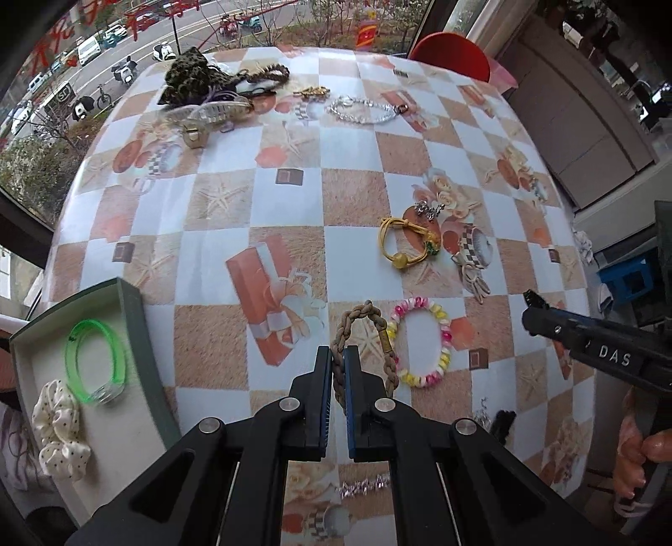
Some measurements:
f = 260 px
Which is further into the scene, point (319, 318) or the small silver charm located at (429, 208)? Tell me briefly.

The farther one is the small silver charm located at (429, 208).

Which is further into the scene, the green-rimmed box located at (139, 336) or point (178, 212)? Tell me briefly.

The farther one is point (178, 212).

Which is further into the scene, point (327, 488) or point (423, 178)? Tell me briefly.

The farther one is point (423, 178).

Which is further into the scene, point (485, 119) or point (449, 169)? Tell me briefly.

The farther one is point (485, 119).

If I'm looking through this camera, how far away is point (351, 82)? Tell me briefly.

Looks like 28.6 centimetres.

